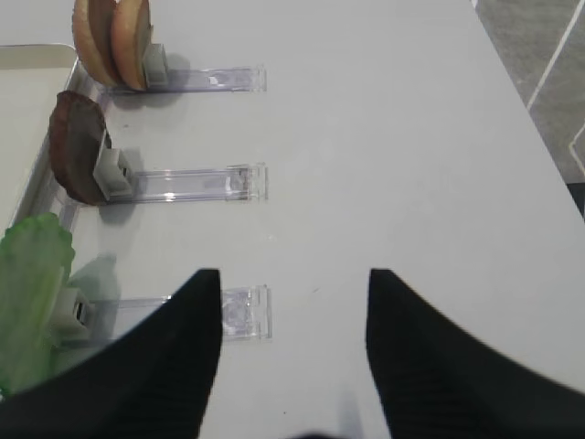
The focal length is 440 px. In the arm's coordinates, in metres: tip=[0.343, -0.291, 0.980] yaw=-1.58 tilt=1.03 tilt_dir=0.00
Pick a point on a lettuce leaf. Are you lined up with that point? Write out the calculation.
Lettuce leaf: pixel (33, 294)
Spot straight below the gripper: below the picture
Offset right in the picture ≈ -0.161 m
Offset up in the picture ≈ 0.069 m
Picture right, in the arm's axes = (cos(yaw), sin(yaw)) = (cos(-1.58), sin(-1.58)) = (-0.009, -1.000)
Picture up, in the arm's axes = (-sin(yaw), cos(yaw)) = (1.000, -0.009)
Move = offset right * picture right + offset up * picture up = -0.161 * (-0.009, -1.000) + 0.069 * (1.000, -0.009) = (0.070, 0.160) m
New position = tip + move = (0.343, -0.291) + (0.070, 0.160) = (0.413, -0.131) m
Distance to move = sqrt(0.070^2 + 0.160^2) = 0.175 m
Lined up (within 0.02 m)? 0.175 >= 0.02, so no
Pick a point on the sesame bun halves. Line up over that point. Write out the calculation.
Sesame bun halves: pixel (114, 38)
Spot straight below the gripper: below the picture
Offset right in the picture ≈ -0.167 m
Offset up in the picture ≈ 0.319 m
Picture right, in the arm's axes = (cos(yaw), sin(yaw)) = (cos(-1.58), sin(-1.58)) = (-0.009, -1.000)
Picture up, in the arm's axes = (-sin(yaw), cos(yaw)) = (1.000, -0.009)
Move = offset right * picture right + offset up * picture up = -0.167 * (-0.009, -1.000) + 0.319 * (1.000, -0.009) = (0.321, 0.164) m
New position = tip + move = (0.343, -0.291) + (0.321, 0.164) = (0.664, -0.127) m
Distance to move = sqrt(0.321^2 + 0.164^2) = 0.360 m
Lined up before the move (within 0.02 m)? 0.360 >= 0.02, so no
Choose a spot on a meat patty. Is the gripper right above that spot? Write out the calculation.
Meat patty: pixel (79, 147)
Spot straight below the gripper: below the picture
Offset right in the picture ≈ -0.166 m
Offset up in the picture ≈ 0.188 m
Picture right, in the arm's axes = (cos(yaw), sin(yaw)) = (cos(-1.58), sin(-1.58)) = (-0.009, -1.000)
Picture up, in the arm's axes = (-sin(yaw), cos(yaw)) = (1.000, -0.009)
Move = offset right * picture right + offset up * picture up = -0.166 * (-0.009, -1.000) + 0.188 * (1.000, -0.009) = (0.189, 0.164) m
New position = tip + move = (0.343, -0.291) + (0.189, 0.164) = (0.532, -0.127) m
Distance to move = sqrt(0.189^2 + 0.164^2) = 0.250 m
Lined up (within 0.02 m)? 0.250 >= 0.02, so no
